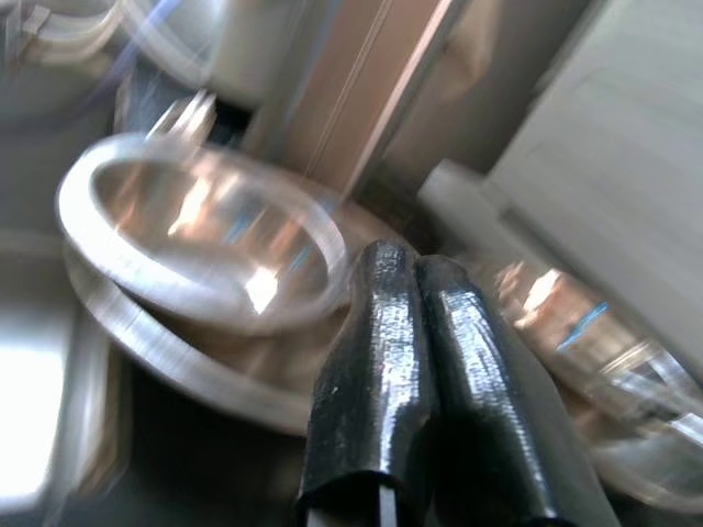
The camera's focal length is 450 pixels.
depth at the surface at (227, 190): 22.5 cm.
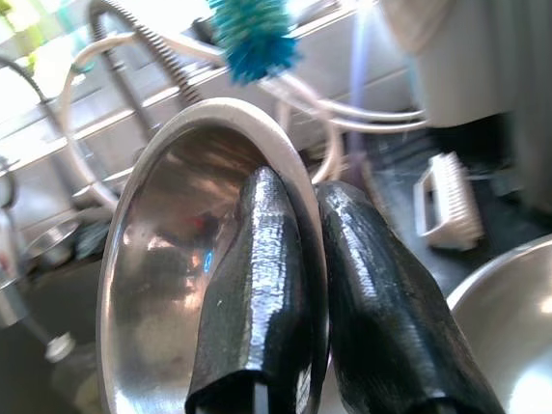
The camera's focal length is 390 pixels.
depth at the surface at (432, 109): 31.3 cm.
